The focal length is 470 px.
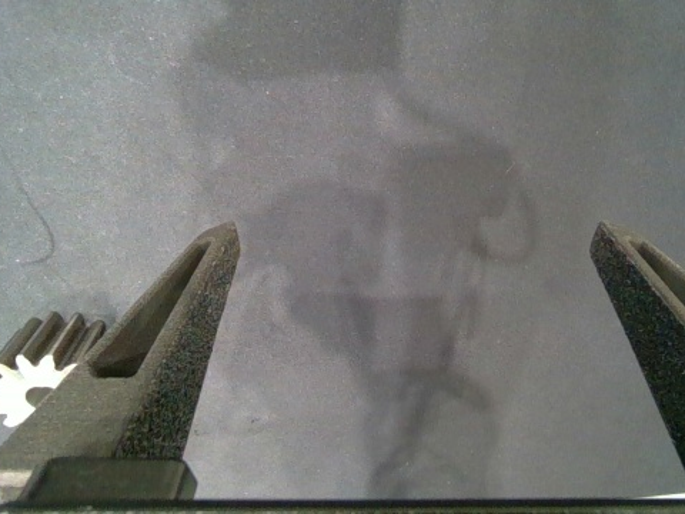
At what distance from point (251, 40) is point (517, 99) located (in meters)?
0.11

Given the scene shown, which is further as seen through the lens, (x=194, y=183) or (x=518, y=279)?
(x=518, y=279)

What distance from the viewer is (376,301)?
23.3 cm

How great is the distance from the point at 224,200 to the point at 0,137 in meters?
0.08

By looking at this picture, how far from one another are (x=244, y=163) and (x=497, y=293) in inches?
5.50

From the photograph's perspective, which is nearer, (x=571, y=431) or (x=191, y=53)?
(x=191, y=53)

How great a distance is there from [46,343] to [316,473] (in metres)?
0.17

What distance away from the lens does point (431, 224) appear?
21.3cm

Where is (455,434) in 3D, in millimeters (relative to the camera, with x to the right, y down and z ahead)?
(72, 113, 290)

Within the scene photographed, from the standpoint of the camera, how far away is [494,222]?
8.45 inches

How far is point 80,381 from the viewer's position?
0.08 metres

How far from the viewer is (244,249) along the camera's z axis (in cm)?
21.2

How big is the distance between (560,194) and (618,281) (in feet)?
0.38

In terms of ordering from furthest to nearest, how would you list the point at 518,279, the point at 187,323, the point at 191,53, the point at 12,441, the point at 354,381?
the point at 354,381 → the point at 518,279 → the point at 191,53 → the point at 187,323 → the point at 12,441

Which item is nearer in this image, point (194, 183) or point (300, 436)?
point (194, 183)

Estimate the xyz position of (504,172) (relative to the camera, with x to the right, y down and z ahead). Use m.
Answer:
(0.072, -0.038, 0.202)

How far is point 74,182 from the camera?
7.57 inches

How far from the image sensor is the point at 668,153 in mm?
203

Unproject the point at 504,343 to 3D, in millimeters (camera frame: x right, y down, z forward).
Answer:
(91, 48, 254)

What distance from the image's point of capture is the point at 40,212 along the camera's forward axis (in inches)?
7.78

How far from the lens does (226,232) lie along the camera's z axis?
0.395ft

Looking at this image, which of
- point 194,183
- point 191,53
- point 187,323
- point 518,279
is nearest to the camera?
point 187,323
